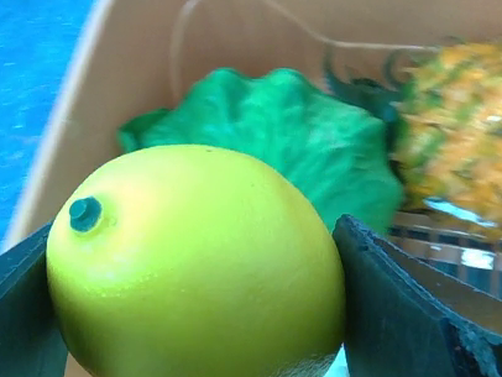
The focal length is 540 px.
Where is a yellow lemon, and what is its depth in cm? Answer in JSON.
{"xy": [194, 268], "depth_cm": 9.6}
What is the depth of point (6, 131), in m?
0.449
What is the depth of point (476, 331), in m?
0.070
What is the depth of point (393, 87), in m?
0.280
